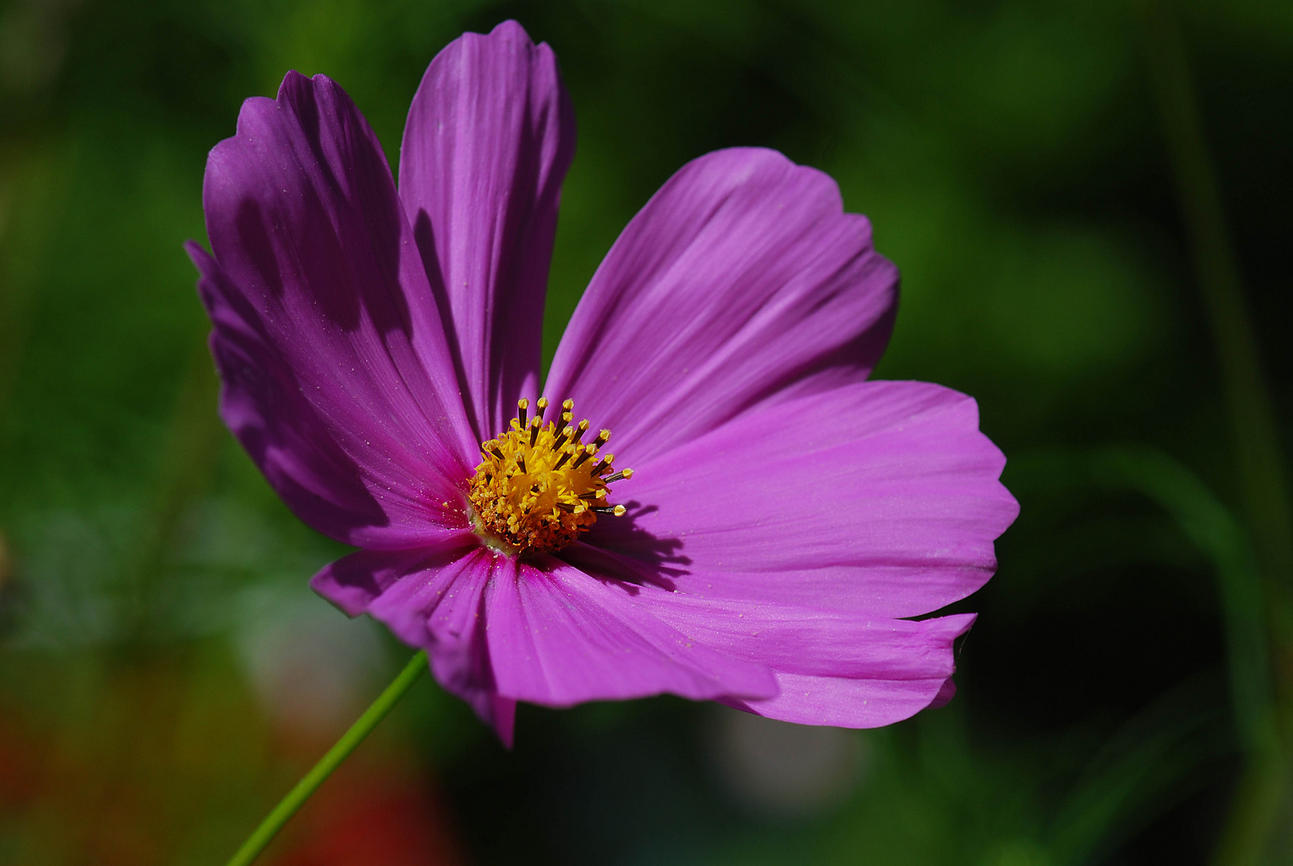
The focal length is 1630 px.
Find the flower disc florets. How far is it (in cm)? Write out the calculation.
Location: (542, 483)
Opposite edges: (485, 538), (609, 430)
Size in the image = √((609 − 485)² + (538 − 430)²) = 164 px
True size ≈ 1.4 cm
Distance from the camera = focal length × true size ÷ size in the image = 1630 × 1.4 ÷ 164 = 13.9 cm
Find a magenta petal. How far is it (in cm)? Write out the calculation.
Location: (329, 325)
Opposite edges: (267, 99), (390, 546)
Size in the image = √((390 − 267)² + (546 − 99)²) = 464 px
True size ≈ 3.4 cm
Distance from the camera = focal length × true size ÷ size in the image = 1630 × 3.4 ÷ 464 = 11.9 cm
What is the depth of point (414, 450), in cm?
13.0
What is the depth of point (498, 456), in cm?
13.7
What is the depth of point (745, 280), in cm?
14.1
